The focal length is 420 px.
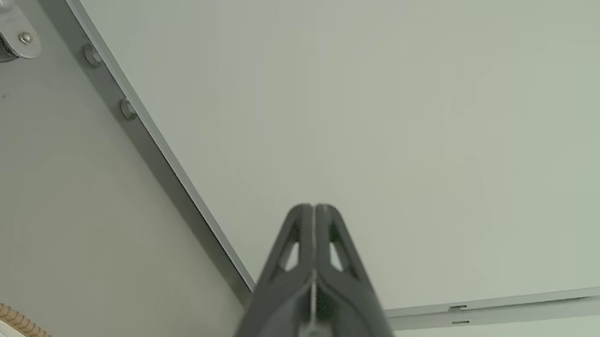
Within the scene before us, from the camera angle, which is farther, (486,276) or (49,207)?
(486,276)

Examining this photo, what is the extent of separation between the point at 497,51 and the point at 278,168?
0.364 metres

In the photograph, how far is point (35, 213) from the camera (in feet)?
1.769

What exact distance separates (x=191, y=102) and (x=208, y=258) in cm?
36.7

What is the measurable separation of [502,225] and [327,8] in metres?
0.454

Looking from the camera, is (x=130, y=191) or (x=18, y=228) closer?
(x=18, y=228)

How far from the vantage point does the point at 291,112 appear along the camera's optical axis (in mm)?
639

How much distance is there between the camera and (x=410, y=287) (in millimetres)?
805

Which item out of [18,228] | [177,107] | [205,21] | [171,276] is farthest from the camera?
[171,276]

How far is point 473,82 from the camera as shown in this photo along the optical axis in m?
0.571

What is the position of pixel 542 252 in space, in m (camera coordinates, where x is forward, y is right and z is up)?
(0.708, 0.422, -0.145)

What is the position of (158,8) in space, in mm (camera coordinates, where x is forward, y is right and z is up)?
(584, -194, 220)

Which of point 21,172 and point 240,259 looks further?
point 240,259

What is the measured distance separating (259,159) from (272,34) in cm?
20.5

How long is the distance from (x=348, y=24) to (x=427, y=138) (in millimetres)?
206

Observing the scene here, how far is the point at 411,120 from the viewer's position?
0.617 metres

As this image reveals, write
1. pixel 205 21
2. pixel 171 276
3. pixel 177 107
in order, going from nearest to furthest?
1. pixel 205 21
2. pixel 177 107
3. pixel 171 276

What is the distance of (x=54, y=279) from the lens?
0.538 metres

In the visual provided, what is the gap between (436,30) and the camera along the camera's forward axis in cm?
54.2

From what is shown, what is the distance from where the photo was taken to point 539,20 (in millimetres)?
512

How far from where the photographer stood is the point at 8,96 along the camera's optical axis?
0.547 m

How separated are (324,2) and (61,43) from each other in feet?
1.364

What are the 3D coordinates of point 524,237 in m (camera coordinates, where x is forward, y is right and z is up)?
(0.698, 0.383, -0.118)
